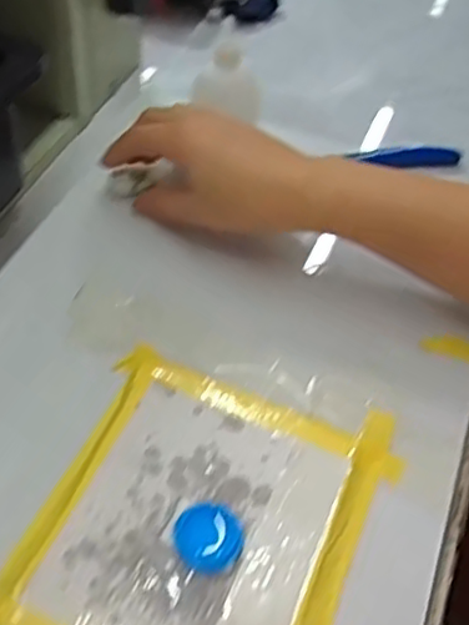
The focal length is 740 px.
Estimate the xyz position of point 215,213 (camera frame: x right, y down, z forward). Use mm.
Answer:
(-11, -56, 417)

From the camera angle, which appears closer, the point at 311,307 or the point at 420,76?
the point at 311,307

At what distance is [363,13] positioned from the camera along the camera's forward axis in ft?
2.125

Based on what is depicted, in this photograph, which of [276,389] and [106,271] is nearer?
[276,389]

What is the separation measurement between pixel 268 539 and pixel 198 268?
0.173 metres

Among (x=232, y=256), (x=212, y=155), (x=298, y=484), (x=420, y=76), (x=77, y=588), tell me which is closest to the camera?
(x=77, y=588)

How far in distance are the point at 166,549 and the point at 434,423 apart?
0.484 ft

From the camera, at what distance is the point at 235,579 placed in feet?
1.065

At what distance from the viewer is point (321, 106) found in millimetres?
609

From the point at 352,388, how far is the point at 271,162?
0.423ft

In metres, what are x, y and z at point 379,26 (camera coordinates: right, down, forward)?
(0.125, -0.246, 0.628)

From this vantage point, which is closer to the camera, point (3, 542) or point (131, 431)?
point (3, 542)

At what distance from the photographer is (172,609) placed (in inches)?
12.39

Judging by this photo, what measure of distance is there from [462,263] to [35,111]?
0.306 metres

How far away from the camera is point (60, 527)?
330mm

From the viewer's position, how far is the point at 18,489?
13.36 inches

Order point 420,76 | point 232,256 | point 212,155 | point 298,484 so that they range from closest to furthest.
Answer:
point 298,484 → point 212,155 → point 232,256 → point 420,76

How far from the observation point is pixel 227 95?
0.483 metres

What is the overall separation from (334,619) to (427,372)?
14.3 cm

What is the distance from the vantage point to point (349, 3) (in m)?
0.656

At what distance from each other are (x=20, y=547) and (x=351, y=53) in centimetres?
47.3

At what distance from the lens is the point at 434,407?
1.271 ft

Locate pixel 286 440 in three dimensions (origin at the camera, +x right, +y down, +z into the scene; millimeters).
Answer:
(25, 62, 367)
